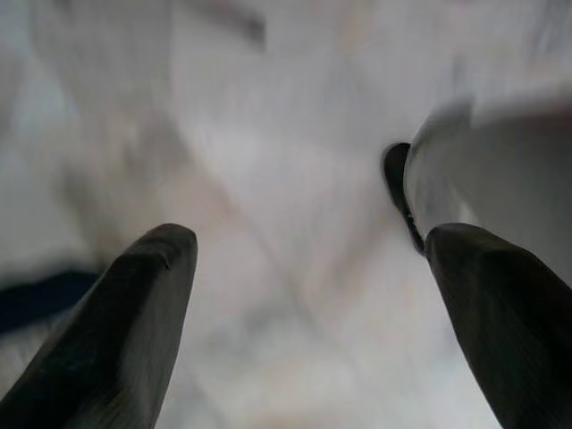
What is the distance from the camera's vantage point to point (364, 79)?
2.026 feet

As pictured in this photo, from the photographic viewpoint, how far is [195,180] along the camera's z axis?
635 millimetres

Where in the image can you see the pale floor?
[267, 161]

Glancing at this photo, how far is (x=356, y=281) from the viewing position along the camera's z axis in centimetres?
62.0

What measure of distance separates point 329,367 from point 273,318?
0.428ft

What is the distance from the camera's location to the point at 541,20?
562 millimetres

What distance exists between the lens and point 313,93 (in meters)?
0.595

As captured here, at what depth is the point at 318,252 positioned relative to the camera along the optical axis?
63.2 cm

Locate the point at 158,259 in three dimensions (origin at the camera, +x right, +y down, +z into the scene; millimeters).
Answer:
(-26, 9, 72)

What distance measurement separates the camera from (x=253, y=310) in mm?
656

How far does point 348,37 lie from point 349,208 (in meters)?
0.289

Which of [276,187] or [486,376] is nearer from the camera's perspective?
[486,376]

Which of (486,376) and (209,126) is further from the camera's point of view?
(209,126)

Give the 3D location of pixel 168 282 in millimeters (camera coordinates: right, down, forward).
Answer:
(-25, 14, 74)

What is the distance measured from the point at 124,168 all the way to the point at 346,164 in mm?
412

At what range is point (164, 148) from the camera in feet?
2.140

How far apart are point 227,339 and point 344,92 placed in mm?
484
